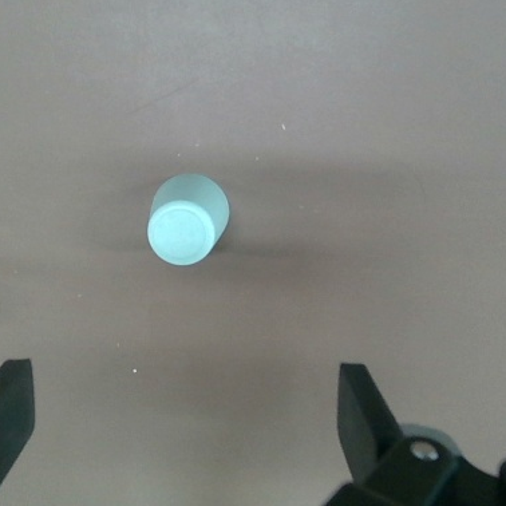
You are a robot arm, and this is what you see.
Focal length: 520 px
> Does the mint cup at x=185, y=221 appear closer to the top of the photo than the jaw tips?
yes
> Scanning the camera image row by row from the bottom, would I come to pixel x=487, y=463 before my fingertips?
yes
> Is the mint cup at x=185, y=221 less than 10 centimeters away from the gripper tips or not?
no
